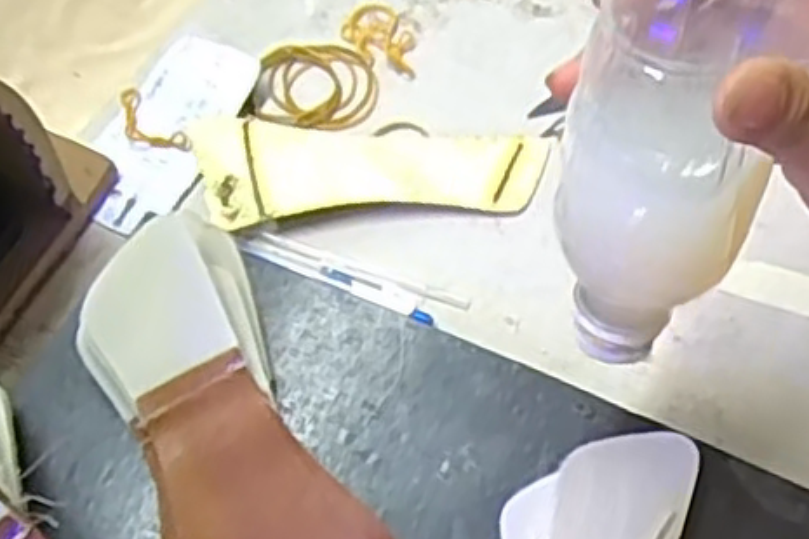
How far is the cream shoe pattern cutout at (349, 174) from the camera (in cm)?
47.0
